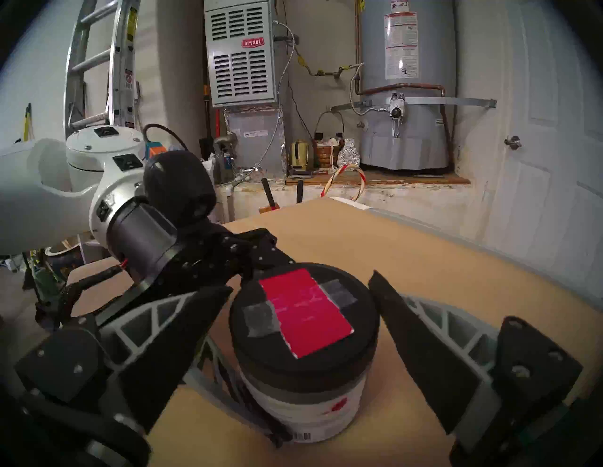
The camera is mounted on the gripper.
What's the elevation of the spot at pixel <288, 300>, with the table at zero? 3.4 inches
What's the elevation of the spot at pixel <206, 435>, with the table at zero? 0.0 inches
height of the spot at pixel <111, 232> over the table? 3.8 inches
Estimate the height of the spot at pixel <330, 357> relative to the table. 3.3 inches
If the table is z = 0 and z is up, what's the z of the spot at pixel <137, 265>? 3.2 inches
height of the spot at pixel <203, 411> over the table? 0.0 inches
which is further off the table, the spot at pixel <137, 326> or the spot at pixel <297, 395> the spot at pixel <137, 326>
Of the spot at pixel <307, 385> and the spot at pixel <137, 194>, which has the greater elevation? the spot at pixel <137, 194>
